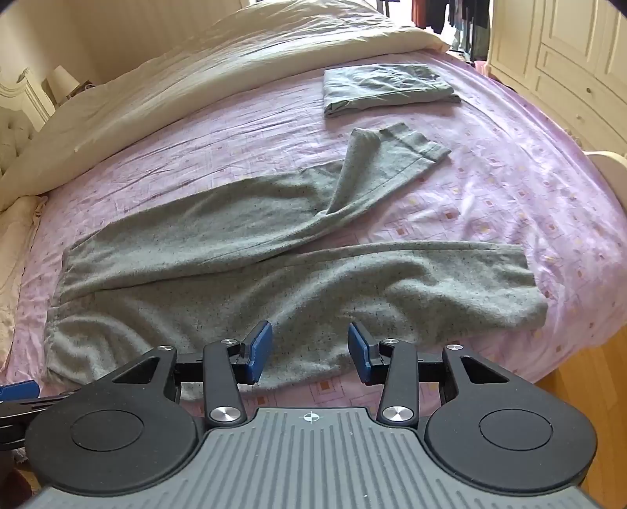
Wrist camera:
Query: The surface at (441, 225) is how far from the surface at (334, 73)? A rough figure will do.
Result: Approx. 54 centimetres.
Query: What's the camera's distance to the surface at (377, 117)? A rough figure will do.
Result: Approx. 55 centimetres.
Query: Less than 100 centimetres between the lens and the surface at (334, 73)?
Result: Yes.
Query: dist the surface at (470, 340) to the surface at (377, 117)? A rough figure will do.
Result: Approx. 48 centimetres.
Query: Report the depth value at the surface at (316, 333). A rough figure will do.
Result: Approx. 34 centimetres.
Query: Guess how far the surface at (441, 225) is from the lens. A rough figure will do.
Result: Approx. 39 centimetres.
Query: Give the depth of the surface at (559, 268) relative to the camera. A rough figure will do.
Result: Approx. 31 centimetres.
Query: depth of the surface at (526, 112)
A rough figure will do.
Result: Approx. 52 centimetres.
